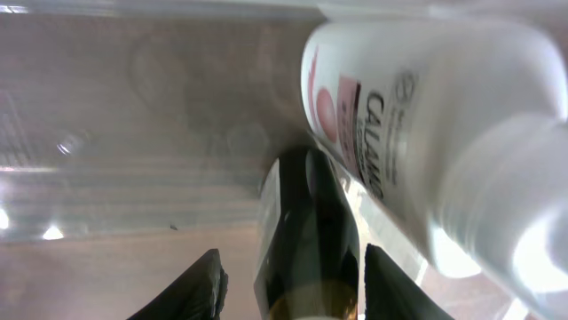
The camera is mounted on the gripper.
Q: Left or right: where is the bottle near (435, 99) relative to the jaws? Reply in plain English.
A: For alignment with the bottle near (435, 99), the direction of travel is right.
